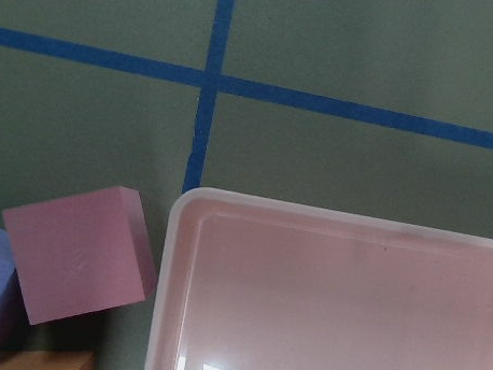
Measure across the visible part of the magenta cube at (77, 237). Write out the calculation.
Actual size ≈ 5.9 cm
Endpoints: (69, 197), (94, 311)
Size in the image = sqrt((94 - 69)^2 + (311 - 197)^2) = 117 px
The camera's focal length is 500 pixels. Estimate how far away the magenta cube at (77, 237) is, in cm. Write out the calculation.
Distance from the camera = focal length * actual size / size in the image = 500 * 5.9 / 117 = 25.2 cm
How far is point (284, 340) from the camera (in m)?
0.32
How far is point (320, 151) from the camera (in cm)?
31.0
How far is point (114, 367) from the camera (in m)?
0.32
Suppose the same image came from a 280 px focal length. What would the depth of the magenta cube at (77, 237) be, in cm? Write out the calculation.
Distance from the camera = focal length * actual size / size in the image = 280 * 5.9 / 117 = 14.1 cm
